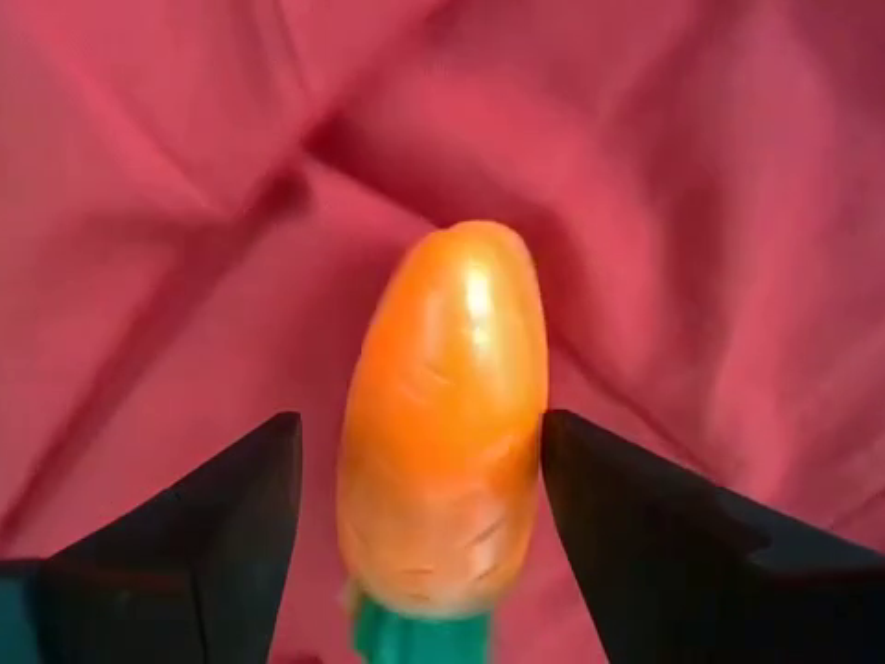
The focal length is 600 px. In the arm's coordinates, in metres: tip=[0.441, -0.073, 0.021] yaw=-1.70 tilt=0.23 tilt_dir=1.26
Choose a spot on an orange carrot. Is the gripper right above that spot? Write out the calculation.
Orange carrot: at (445, 415)
Spot straight below the gripper: (430, 433)
Gap right in the picture: about 0.004 m
Gap up in the picture: about 0.009 m
Picture right, in the arm's axes = (cos(yaw), sin(yaw)) = (cos(-1.70), sin(-1.70)) = (-0.129, -0.992)
Picture up, in the arm's axes = (-sin(yaw), cos(yaw)) = (0.992, -0.129)
Move = gap right * picture right + gap up * picture up = 0.004 * (-0.129, -0.992) + 0.009 * (0.992, -0.129) = (0.008, -0.005) m
Target = tip + move = (0.441, -0.073) + (0.008, -0.005) = (0.449, -0.078) m
Distance to move = sqrt(0.008^2 + (-0.005)^2) = 0.009 m
Lined up (within 0.02 m)? 0.009 < 0.02, so yes
